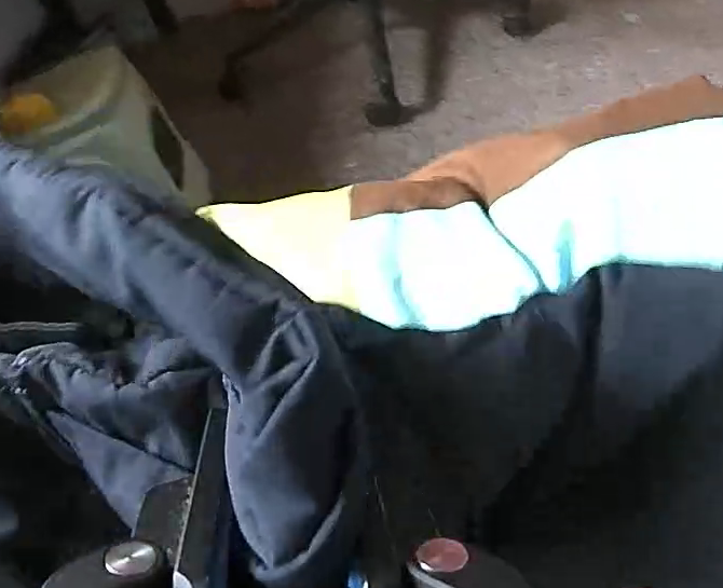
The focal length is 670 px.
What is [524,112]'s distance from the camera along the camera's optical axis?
1.161 metres

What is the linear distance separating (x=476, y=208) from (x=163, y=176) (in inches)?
29.08

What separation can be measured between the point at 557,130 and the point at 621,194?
6.4 cm

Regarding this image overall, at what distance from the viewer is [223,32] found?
5.267 ft

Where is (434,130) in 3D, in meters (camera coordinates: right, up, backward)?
(0.136, 0.296, -1.183)

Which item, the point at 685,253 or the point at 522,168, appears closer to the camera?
the point at 685,253

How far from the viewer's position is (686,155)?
29.9cm

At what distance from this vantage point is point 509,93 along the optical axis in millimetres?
1203

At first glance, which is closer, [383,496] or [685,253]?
[383,496]

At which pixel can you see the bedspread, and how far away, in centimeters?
(701, 200), 28.4 centimeters

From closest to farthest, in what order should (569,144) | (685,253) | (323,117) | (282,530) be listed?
(282,530)
(685,253)
(569,144)
(323,117)

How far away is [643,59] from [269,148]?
0.773 meters

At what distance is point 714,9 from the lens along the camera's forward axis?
124.0 cm

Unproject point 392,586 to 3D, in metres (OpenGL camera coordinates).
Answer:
(0.005, -0.037, -0.079)

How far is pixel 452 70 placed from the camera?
4.213 feet

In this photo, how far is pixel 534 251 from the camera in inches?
12.54

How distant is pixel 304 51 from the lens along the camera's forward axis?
1453mm
